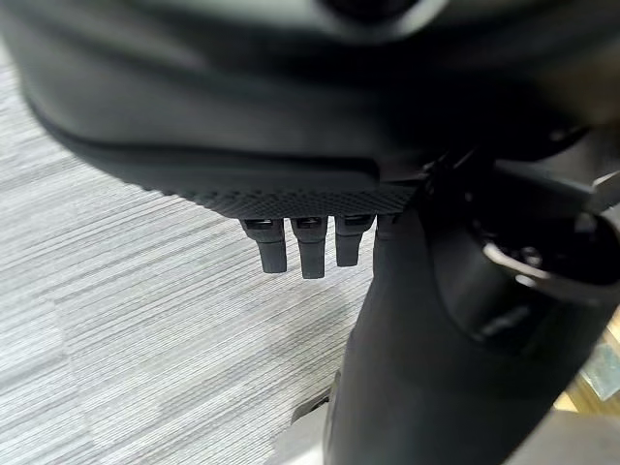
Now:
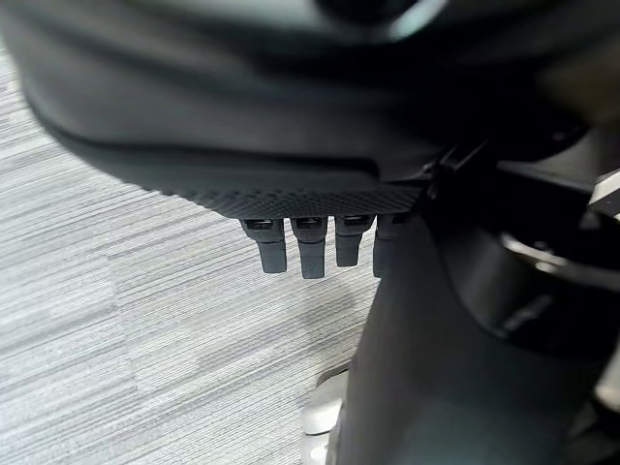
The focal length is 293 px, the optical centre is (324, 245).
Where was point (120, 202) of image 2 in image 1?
[66, 241]
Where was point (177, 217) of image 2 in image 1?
[130, 252]
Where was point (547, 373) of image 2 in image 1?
on the gripper
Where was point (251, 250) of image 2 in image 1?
[213, 281]
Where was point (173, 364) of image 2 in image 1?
[132, 414]
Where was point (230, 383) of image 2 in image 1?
[196, 428]
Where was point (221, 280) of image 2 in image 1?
[181, 316]
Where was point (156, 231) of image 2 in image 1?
[107, 268]
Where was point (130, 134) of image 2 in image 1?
on the gripper
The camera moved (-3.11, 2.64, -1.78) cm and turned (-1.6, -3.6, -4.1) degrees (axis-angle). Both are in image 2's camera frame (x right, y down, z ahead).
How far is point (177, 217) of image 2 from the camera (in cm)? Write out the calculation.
In image 1: (130, 252)
Lens distortion: small
With the camera's turn undone = (130, 252) rotated by (1.6, 3.6, 4.1) degrees = (156, 231)
Disparity in x = 156 - 177 = -21 px
Pixels from centre = 156 - 324 = -168 px
Depth = (focal length · move right - pixels from centre · move ahead) / disparity = (293 · (-3.11) - (-168) · (-1.78)) / (-21) = (-911.23 - 299.04) / (-21) = -1210.27 / (-21) = 57.6 cm
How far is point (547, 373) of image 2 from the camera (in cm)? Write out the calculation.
In image 1: it moves with the camera, so can't triangulate
Depth by eye ≈ 4.3 cm
